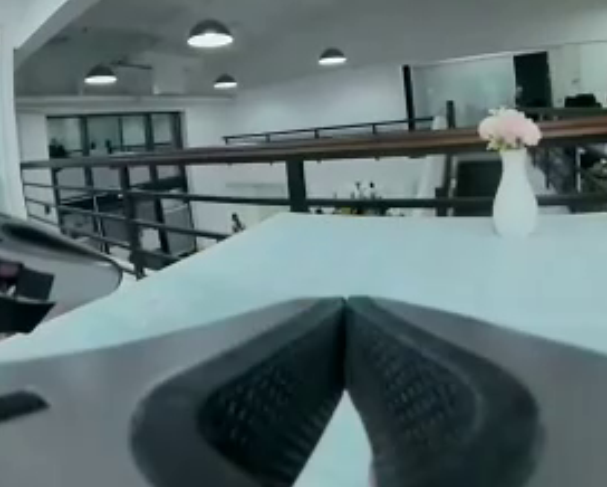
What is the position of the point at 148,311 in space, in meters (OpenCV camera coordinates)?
(-0.273, 0.130, 0.609)

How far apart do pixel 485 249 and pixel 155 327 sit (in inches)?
24.69

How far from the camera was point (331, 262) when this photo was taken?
73.0 centimetres

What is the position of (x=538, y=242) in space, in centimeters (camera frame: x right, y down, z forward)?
(48.2, 2.5, 62.0)

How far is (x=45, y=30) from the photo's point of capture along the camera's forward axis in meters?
2.183

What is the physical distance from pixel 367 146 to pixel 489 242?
0.530 m

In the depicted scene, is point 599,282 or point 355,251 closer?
point 599,282

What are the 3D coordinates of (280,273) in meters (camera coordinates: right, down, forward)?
(-0.047, 0.062, 0.710)

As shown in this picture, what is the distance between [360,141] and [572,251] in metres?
0.719

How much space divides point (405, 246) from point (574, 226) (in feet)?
1.305

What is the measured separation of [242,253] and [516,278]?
23.43 inches

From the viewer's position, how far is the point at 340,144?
1110 millimetres

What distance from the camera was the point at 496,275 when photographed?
1.790ft

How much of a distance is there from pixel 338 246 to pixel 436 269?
0.833ft

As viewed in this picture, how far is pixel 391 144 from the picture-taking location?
1.005 meters

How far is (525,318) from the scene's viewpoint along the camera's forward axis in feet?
1.393

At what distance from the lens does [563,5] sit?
137.01 inches

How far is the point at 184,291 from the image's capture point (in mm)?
674

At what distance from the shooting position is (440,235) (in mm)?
765
